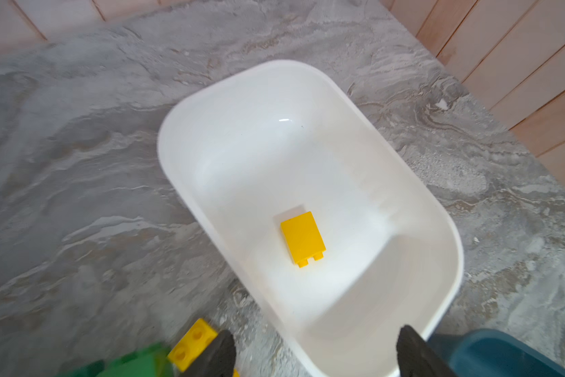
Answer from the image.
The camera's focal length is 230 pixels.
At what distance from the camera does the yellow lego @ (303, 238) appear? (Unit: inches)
8.4in.

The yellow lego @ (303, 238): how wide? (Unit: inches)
1.3in.

